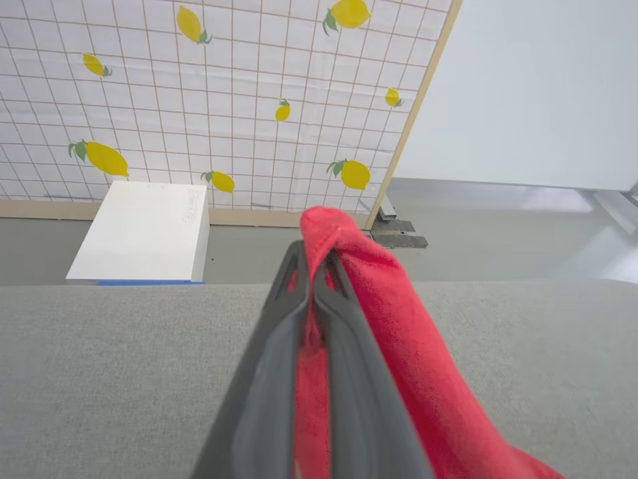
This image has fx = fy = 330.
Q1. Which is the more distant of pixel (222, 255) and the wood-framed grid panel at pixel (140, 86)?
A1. Pixel (222, 255).

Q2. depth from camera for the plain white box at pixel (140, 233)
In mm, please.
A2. 665 mm.

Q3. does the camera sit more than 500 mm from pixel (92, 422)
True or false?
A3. False.

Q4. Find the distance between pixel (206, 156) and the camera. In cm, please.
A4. 74.0 cm.

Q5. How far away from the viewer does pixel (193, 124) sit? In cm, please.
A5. 67.8 cm.

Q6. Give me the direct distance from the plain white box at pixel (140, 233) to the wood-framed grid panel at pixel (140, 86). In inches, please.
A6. 11.7 in.

